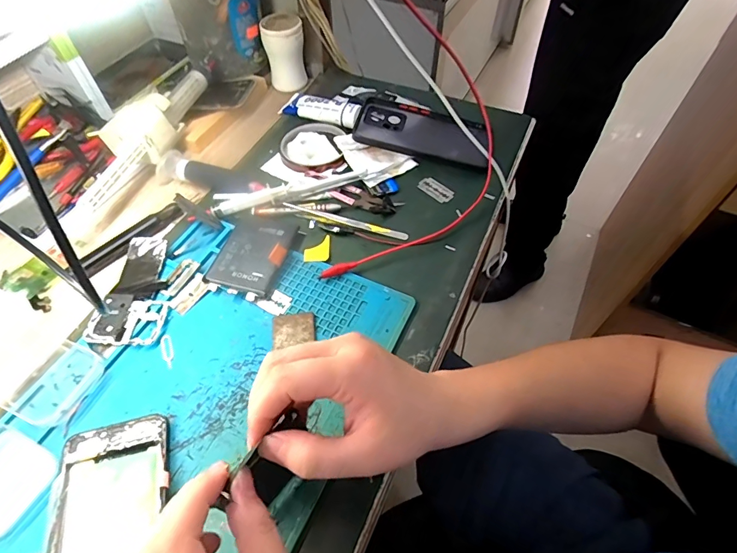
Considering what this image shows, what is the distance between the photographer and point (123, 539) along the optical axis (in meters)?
0.278

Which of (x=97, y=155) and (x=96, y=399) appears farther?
(x=97, y=155)

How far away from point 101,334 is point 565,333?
3.928 ft

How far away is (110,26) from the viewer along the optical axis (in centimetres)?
64.8

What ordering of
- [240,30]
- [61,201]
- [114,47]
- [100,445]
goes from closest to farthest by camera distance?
[100,445] → [61,201] → [240,30] → [114,47]

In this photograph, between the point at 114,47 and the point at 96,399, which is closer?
the point at 96,399

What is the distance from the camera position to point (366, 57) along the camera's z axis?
0.591 metres

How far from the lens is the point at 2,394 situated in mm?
356

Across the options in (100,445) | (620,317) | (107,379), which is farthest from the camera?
(620,317)

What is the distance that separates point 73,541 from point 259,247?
260mm

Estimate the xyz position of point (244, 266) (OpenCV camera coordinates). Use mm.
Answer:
(-118, -10, 404)

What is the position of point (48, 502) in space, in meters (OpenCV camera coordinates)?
(-0.220, 0.155, 0.291)

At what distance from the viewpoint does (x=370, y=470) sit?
0.236 m

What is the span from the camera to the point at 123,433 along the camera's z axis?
0.316 m

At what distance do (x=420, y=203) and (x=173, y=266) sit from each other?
26.1 centimetres

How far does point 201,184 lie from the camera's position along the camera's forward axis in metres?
0.483

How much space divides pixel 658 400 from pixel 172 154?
21.00 inches

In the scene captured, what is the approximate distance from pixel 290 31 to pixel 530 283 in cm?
98.7

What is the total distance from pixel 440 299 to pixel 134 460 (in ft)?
0.909

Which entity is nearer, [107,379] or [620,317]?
[107,379]

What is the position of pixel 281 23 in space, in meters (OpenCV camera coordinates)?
(-0.112, -0.328, 0.549)

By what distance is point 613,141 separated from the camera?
6.538 feet

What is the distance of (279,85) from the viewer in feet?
1.936
